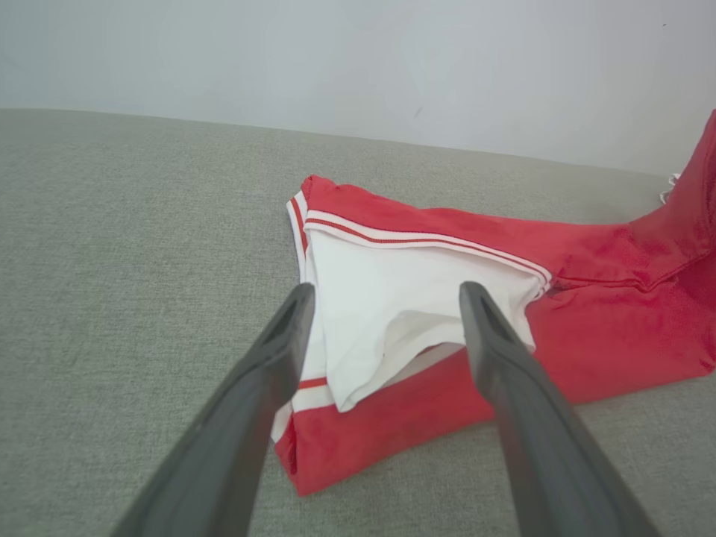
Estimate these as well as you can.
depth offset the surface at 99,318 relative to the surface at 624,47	-36.5 centimeters
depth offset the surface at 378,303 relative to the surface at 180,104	-36.9 centimeters
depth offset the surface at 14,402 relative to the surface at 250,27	-35.3 centimeters
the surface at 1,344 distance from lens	18.0 centimeters
